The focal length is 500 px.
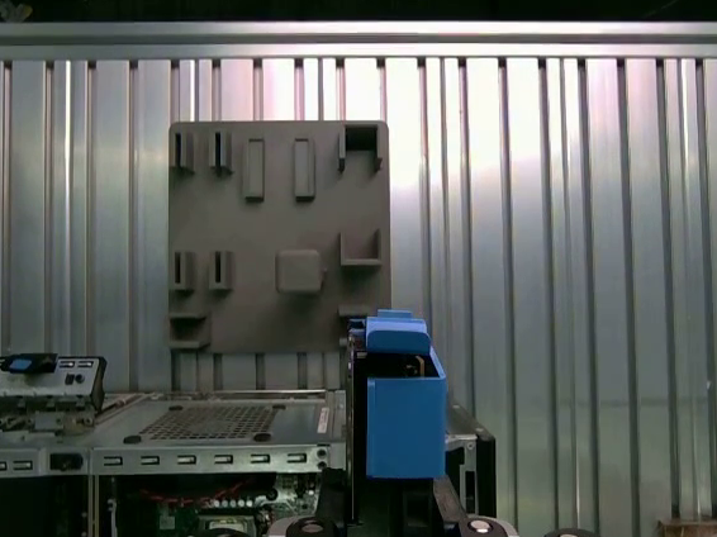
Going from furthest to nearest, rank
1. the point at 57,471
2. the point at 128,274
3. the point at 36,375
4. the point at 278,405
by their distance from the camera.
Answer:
the point at 128,274 > the point at 278,405 > the point at 36,375 > the point at 57,471

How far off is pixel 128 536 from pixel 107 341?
172 mm

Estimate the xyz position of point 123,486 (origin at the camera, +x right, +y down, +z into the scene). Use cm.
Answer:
(-18.6, 17.3, 39.0)

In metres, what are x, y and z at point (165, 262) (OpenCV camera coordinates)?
(-0.182, -0.005, 0.472)

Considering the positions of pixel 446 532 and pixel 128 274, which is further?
pixel 128 274

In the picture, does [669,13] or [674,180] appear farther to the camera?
[669,13]

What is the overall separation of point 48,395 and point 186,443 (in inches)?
4.37

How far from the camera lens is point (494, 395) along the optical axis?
477 millimetres

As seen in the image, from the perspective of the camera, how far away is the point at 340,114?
0.486 metres

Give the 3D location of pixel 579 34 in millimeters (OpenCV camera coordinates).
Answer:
(218, -231, 496)

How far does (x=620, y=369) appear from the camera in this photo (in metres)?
0.483

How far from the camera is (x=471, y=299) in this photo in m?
0.481

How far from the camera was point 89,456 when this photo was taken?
294 millimetres

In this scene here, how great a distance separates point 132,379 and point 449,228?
0.332m

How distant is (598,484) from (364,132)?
402mm

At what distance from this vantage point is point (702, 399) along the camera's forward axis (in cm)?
48.5

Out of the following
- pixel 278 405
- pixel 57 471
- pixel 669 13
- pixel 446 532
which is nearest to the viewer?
pixel 446 532

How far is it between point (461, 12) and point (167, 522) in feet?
4.389

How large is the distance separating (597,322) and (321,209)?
28.8 cm

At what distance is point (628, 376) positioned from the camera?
1.584 feet

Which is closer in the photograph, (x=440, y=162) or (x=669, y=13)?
(x=440, y=162)

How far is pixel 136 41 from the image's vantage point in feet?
1.584

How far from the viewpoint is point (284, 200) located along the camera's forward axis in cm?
46.7
